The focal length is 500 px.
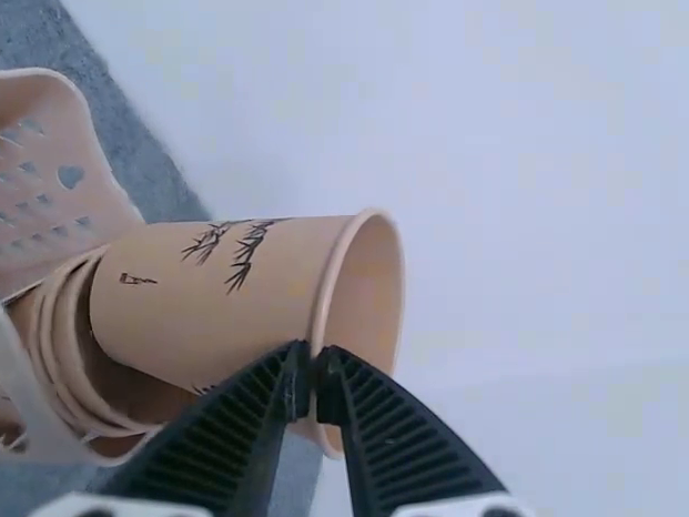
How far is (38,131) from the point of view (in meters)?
0.21

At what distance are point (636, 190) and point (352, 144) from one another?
0.25 meters

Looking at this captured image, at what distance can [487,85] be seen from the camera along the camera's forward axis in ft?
1.33

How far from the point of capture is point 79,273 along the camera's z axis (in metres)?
0.18

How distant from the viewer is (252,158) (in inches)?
19.14

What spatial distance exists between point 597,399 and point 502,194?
26.3 cm

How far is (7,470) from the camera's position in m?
0.31

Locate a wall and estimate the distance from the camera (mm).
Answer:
(485, 127), 430 mm

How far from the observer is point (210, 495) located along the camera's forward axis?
0.08 metres

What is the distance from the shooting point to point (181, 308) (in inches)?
6.02

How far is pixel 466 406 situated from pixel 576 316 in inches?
7.08

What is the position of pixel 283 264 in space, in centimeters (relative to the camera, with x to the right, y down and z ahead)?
(-1.7, 0.2, 14.2)

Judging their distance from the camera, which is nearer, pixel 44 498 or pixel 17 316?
pixel 17 316

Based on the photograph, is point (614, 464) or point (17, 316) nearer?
point (17, 316)

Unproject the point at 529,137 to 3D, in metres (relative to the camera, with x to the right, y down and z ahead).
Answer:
(0.159, -0.104, 0.429)

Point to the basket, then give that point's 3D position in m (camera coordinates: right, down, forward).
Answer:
(41, 160), at (-0.132, -0.043, 0.221)

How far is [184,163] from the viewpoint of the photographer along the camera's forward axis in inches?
19.77

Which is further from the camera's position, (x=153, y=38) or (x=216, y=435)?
(x=153, y=38)

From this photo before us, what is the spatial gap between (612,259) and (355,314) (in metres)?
0.38
